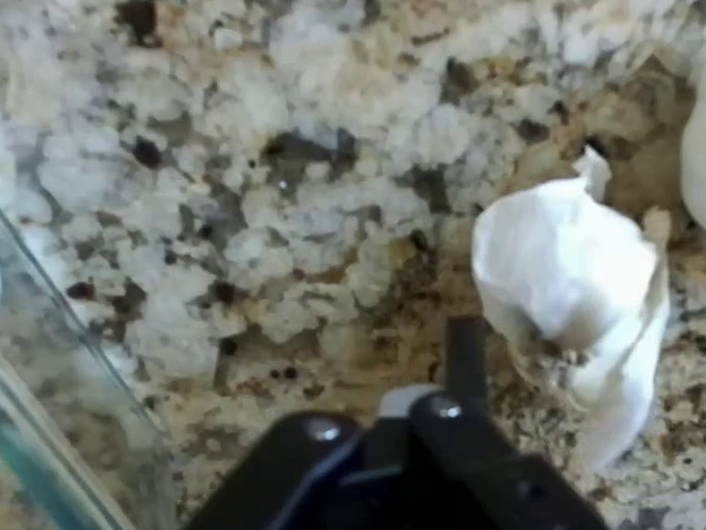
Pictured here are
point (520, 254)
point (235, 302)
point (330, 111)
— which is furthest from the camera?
point (235, 302)

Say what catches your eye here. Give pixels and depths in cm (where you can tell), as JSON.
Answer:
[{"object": "glass bowl", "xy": [10, 417]}, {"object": "bench", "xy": [293, 234], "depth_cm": 19.3}]

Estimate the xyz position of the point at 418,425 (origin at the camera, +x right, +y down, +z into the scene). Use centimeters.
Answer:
(1.0, 2.4, 11.7)

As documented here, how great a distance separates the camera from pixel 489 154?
181mm

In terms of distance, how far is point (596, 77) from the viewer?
173mm

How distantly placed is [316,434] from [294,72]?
91mm

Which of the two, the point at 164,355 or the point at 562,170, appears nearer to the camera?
the point at 562,170

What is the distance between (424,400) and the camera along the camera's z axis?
0.402 ft

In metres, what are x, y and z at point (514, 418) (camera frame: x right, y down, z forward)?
(0.045, 0.043, 0.213)

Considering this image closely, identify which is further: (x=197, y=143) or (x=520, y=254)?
(x=197, y=143)

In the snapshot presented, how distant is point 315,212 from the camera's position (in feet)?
0.623

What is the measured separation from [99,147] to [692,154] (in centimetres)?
12.9

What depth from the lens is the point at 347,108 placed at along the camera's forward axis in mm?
179

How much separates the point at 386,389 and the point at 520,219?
73 millimetres

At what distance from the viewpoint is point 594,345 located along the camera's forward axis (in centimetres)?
14.9

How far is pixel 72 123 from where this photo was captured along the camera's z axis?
0.605ft

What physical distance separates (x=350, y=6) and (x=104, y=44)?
52 mm

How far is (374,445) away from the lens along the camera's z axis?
12.1 cm
